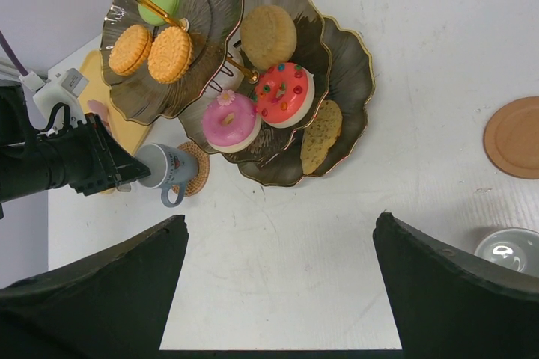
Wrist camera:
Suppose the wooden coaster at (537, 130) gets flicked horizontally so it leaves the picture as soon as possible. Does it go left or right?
Right
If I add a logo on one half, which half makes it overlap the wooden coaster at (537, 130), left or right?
Right
